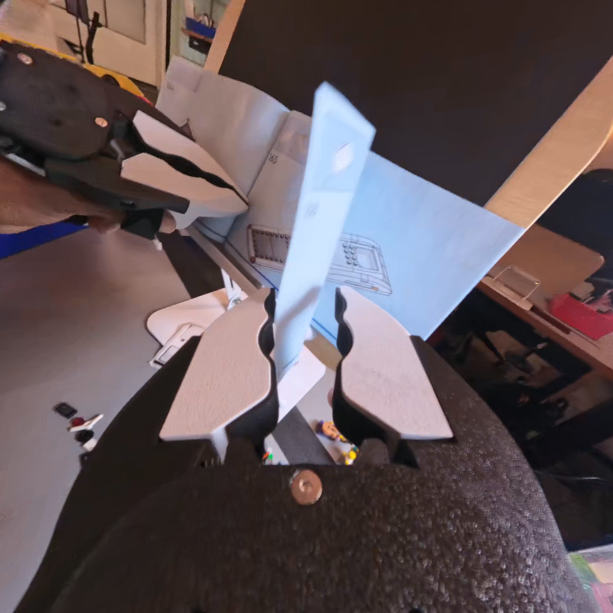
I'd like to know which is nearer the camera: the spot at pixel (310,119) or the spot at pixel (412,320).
Comparing the spot at pixel (310,119) and the spot at pixel (412,320), the smaller distance from the camera belongs to the spot at pixel (412,320).

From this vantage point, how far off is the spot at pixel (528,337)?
Seen from the camera, the spot at pixel (528,337) lies at a depth of 45.8 in.

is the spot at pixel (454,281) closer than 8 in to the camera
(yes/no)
yes

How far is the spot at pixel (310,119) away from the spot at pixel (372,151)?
Measured point to point, the spot at pixel (310,119) and the spot at pixel (372,151) are 2.3 in apart.

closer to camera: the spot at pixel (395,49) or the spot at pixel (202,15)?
The nearer to the camera, of the spot at pixel (395,49) and the spot at pixel (202,15), is the spot at pixel (395,49).

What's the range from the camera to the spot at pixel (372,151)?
The camera depth at the spot at pixel (372,151) is 6.7 in.

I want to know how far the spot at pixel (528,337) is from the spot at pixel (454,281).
The distance from the spot at pixel (528,337) to the spot at pixel (454,281) is 54.3 in.

